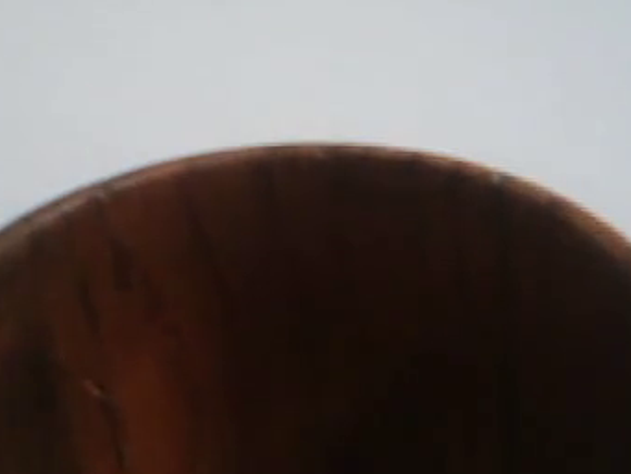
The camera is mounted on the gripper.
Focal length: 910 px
camera depth of the cup at pixel column 300, row 404:
0.123 m
camera depth of pixel column 208, row 295:
0.116 m
camera depth of pixel column 496, row 380:
0.113 m
camera depth of pixel column 343, row 63:
0.247 m
camera depth of pixel column 6, row 26:
0.236 m
camera depth of pixel column 23, row 176:
0.201 m
camera depth of pixel column 611, row 461:
0.099 m
